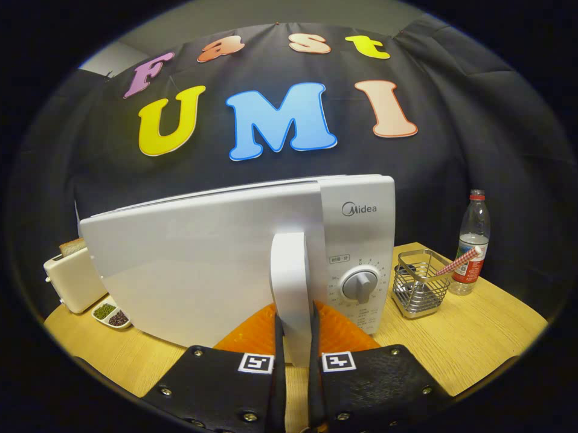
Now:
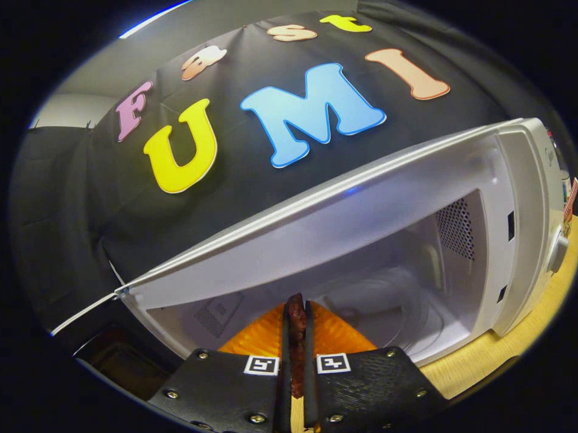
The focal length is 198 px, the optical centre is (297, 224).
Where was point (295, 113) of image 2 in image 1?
[264, 120]
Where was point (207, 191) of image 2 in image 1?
[174, 162]
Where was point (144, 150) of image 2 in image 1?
[139, 113]
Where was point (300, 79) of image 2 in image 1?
[284, 91]
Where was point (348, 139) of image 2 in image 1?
[295, 154]
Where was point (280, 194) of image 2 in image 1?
[224, 180]
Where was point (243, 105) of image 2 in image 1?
[228, 101]
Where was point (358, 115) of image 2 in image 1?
[313, 136]
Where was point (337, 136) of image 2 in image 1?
[288, 149]
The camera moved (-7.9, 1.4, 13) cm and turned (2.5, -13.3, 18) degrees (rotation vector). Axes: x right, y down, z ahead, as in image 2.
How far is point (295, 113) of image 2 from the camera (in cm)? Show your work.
In image 1: (264, 120)
Lens distortion: too large to triangulate
Estimated depth ≈ 44.2 cm
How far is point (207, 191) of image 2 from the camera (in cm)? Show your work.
In image 1: (174, 162)
Lens distortion: too large to triangulate
Estimated depth ≈ 50.1 cm
